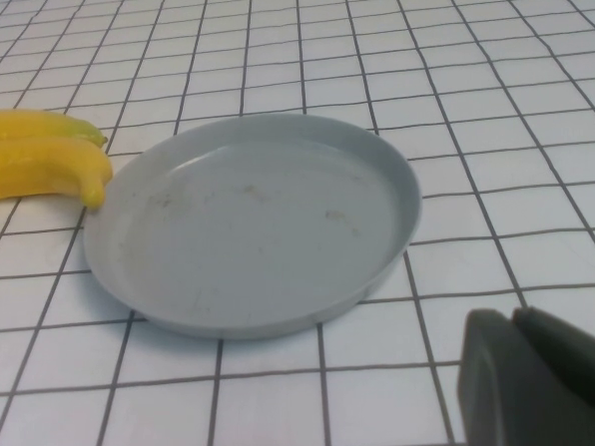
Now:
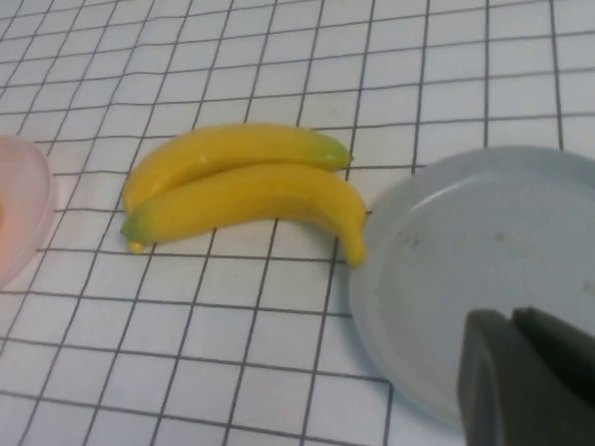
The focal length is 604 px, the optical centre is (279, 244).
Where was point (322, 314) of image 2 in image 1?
[57, 274]
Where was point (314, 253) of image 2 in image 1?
[58, 224]
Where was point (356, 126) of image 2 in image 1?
[118, 126]
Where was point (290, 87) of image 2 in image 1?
[54, 104]
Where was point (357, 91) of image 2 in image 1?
[123, 103]
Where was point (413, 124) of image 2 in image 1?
[174, 121]
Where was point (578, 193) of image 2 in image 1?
[319, 153]
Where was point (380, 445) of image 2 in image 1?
[109, 381]
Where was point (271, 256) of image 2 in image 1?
[5, 233]
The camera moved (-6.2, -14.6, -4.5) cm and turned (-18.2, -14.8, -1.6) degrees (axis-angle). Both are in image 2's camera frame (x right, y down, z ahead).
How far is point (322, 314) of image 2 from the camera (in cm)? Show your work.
Match in image 1: (57, 274)
Lens distortion: small
With the camera's turn undone = (57, 274) rotated by (18.2, 14.8, 1.6) degrees = (220, 77)
Parallax in y = 77 - 314 = -237 px
Pixels from centre = 77 - 244 = -167 px
Depth = (focal length · move down - pixels from centre · move ahead) / parallax = (604 · (-14.6) - (-167) · (-4.5)) / (-237) = (-8818.4 - 751.5) / (-237) = -9569.9 / (-237) = 40.4 cm
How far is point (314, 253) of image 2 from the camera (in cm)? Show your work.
Match in image 1: (58, 224)
Lens distortion: small
With the camera's turn undone = (58, 224) rotated by (18.2, 14.8, 1.6) degrees = (219, 25)
Parallax in y = 25 - 253 = -228 px
Pixels from centre = 25 - 244 = -219 px
Depth = (focal length · move down - pixels from centre · move ahead) / parallax = (604 · (-14.6) - (-219) · (-4.5)) / (-228) = (-8818.4 - 985.5) / (-228) = -9803.9 / (-228) = 43.0 cm
